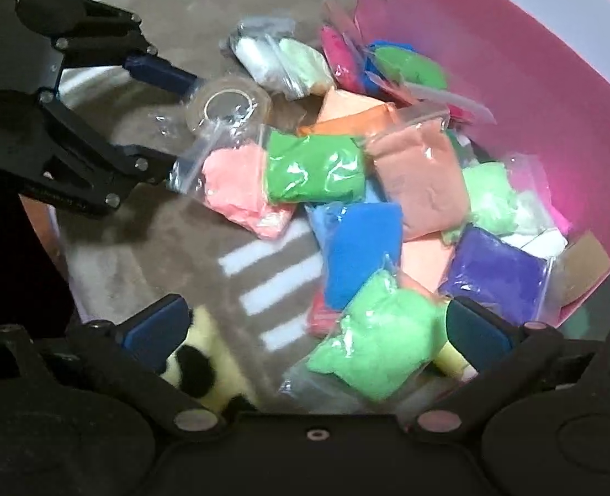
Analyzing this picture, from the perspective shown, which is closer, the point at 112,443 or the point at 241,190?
the point at 112,443

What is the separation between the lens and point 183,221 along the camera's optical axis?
0.227 m

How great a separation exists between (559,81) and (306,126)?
0.497 ft

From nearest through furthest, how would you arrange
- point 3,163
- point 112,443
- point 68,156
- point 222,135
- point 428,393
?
point 112,443 < point 3,163 < point 68,156 < point 428,393 < point 222,135

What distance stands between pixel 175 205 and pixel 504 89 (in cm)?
21.2

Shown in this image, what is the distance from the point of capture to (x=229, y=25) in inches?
11.70

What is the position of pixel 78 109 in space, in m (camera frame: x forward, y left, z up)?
(0.256, 0.168, 0.097)

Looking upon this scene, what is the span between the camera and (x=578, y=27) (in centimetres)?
29.5

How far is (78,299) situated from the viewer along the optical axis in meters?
0.208

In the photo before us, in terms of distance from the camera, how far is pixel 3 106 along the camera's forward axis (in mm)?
144

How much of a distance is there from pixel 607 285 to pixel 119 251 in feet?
0.935

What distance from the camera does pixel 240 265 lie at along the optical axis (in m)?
0.220

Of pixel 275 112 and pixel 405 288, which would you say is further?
pixel 275 112

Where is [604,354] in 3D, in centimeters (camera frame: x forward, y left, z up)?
(6.7, -6.2, -2.4)

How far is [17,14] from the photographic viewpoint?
15.3 centimetres

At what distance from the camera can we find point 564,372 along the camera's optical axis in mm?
71

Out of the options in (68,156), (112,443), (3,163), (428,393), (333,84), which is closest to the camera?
(112,443)

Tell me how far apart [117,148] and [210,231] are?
0.228 feet

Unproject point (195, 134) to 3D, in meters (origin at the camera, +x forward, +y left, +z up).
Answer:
(0.226, 0.064, 0.065)

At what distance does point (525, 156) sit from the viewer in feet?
0.695

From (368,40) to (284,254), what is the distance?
0.625ft

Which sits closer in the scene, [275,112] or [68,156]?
[68,156]

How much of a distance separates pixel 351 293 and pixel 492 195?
9.3cm
